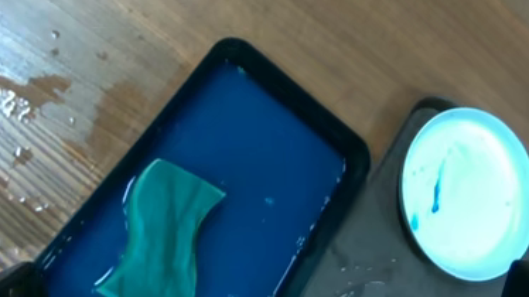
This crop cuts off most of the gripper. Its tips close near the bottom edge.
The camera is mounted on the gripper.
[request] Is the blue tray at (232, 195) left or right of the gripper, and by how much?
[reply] Left: 3.9 centimetres
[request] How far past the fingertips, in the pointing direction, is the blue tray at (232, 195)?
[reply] 27.4 centimetres
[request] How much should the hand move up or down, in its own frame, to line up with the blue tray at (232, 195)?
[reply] Down: 16.8 centimetres
